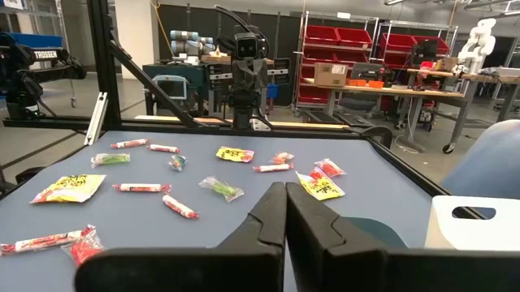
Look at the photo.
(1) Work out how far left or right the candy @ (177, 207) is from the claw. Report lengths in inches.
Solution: That's 5.4 in to the left.
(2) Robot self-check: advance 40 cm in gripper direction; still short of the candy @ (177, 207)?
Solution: No
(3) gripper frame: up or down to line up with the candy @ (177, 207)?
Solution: It's down.
